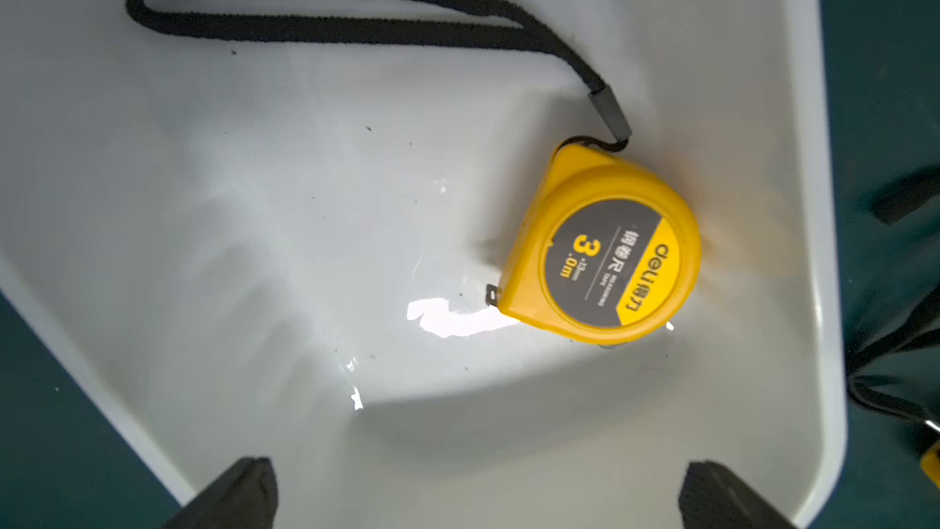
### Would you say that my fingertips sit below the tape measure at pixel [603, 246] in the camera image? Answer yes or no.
Yes.

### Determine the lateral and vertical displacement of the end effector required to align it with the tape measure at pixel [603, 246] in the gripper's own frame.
Right by 3.7 cm, then up by 2.5 cm.

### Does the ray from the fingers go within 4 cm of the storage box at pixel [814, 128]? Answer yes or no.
No.

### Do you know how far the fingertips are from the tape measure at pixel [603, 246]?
Approximately 7.1 cm.

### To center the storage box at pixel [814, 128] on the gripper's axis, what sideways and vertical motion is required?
Right by 6.4 cm, then up by 6.7 cm.

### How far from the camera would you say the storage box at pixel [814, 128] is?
Approximately 8.5 cm.

